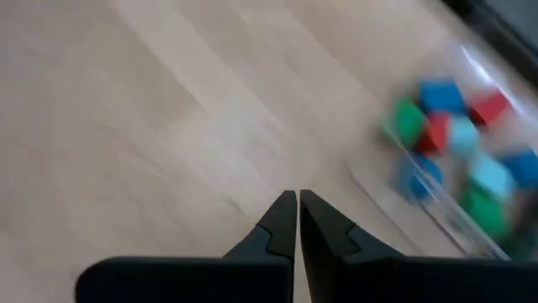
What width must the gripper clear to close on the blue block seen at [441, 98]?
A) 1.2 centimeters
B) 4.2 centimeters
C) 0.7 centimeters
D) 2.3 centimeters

B

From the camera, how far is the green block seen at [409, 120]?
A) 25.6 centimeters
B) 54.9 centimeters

A

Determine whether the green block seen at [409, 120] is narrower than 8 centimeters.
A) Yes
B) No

A

